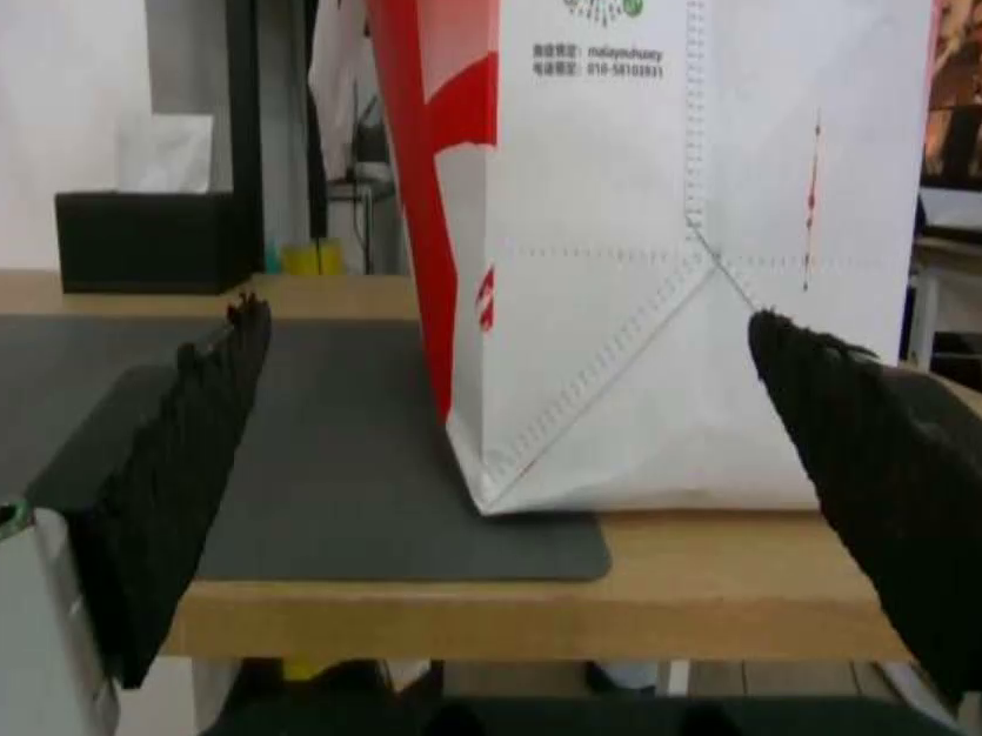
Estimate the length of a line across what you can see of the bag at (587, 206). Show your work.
Real span ≈ 24.7 cm
Endpoints: (403, 206), (916, 206)
Apparent span = 916 - 403 = 513 px
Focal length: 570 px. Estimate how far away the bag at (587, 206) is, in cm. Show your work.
Depth = focal length × real span / apparent span = 570 × 24.7 / 513 = 27.4 cm
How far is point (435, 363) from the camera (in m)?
0.300
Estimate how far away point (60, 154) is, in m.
0.836
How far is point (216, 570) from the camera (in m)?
0.252
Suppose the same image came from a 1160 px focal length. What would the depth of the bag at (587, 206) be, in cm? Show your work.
Depth = focal length × real span / apparent span = 1160 × 24.7 / 513 = 55.9 cm
